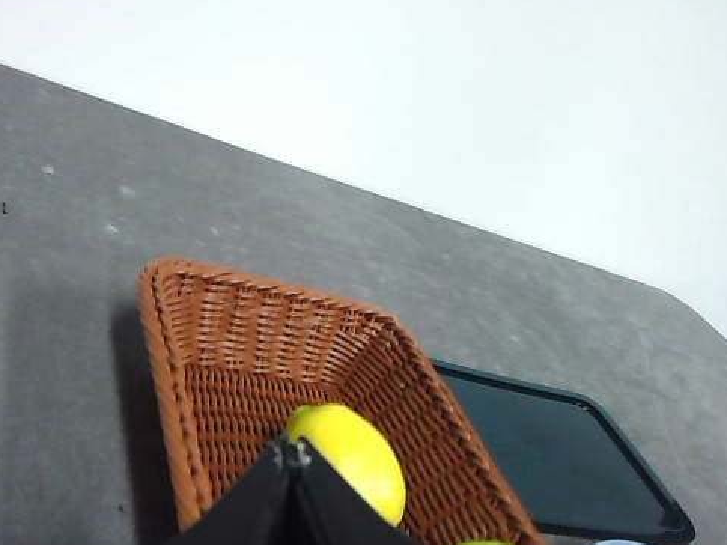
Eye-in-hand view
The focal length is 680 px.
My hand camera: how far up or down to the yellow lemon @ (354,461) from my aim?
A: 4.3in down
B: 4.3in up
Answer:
A
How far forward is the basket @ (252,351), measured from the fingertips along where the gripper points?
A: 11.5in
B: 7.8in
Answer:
A
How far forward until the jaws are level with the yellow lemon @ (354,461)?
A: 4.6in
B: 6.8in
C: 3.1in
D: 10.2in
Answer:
B
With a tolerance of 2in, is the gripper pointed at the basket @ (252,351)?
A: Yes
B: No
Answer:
B
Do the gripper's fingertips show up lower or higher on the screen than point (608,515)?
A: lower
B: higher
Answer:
B
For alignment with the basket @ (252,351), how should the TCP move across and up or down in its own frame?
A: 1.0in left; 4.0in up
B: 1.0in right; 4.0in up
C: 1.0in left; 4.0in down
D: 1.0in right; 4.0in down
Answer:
C
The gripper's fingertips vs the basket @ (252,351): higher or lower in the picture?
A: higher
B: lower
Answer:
B
